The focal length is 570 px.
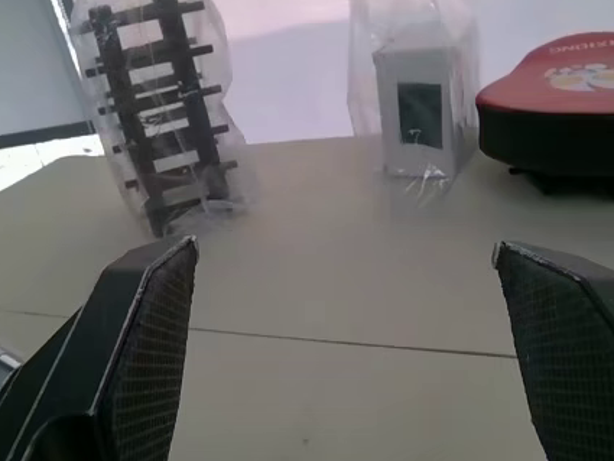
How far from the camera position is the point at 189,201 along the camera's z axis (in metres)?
0.562

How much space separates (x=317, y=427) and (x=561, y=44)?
0.464 m

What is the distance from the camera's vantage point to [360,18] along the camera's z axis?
528 millimetres

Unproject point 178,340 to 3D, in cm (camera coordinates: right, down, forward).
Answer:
(-2.0, 1.7, 8.7)

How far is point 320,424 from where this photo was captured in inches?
11.16

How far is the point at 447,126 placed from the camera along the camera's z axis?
1.707 feet

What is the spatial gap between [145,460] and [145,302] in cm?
1.9

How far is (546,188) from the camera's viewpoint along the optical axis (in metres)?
0.461

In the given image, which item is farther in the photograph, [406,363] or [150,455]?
[406,363]

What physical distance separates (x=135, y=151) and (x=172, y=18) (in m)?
0.127

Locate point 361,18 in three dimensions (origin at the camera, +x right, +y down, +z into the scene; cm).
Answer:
(5.0, -19.5, 52.7)

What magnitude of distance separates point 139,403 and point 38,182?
849 millimetres

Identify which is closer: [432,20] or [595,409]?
[595,409]

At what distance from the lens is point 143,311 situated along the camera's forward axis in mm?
71

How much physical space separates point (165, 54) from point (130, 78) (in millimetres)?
39

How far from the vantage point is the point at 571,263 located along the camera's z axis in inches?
3.35

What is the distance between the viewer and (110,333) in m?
0.066

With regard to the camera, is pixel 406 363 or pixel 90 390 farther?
pixel 406 363

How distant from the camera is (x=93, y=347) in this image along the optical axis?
0.211 ft

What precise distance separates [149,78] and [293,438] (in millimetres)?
371

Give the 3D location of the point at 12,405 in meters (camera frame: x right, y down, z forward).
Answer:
(-0.032, 0.019, 0.059)

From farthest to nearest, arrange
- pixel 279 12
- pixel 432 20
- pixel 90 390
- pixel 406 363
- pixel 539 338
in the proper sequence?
1. pixel 279 12
2. pixel 432 20
3. pixel 406 363
4. pixel 539 338
5. pixel 90 390

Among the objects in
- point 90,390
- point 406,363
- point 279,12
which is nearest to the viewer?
point 90,390
